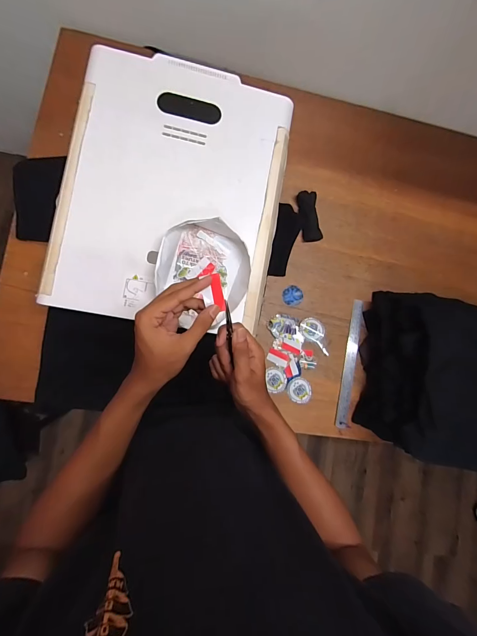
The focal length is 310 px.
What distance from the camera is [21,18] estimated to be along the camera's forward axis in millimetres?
1468

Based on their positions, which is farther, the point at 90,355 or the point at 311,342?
the point at 311,342

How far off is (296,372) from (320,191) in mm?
480

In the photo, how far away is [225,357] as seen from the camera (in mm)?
422

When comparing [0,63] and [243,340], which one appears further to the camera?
[0,63]

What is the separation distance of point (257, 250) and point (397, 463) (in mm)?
1578

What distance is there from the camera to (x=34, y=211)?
0.69 metres

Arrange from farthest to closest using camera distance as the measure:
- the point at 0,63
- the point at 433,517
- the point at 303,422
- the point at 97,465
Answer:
the point at 433,517 → the point at 0,63 → the point at 303,422 → the point at 97,465

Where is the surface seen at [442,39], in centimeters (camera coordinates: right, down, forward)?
(50.0, -68.2, 74.6)

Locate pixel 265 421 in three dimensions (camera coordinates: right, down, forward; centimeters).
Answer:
(3.8, 14.6, 43.0)

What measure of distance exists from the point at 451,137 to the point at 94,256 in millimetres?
990

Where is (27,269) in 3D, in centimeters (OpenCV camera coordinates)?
(-47.9, -10.9, 69.2)

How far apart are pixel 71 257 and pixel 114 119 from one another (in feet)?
0.90

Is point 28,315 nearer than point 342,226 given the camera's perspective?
Yes

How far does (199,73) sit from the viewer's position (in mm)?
598

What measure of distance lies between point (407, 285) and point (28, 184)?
3.169ft

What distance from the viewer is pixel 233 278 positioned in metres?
0.58

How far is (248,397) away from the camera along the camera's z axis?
1.330 ft

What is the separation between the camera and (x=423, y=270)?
864 millimetres

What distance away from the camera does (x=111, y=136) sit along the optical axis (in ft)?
1.87

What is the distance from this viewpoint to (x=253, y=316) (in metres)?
0.59

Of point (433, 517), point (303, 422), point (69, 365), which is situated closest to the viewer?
point (69, 365)

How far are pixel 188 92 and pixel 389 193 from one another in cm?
56.6
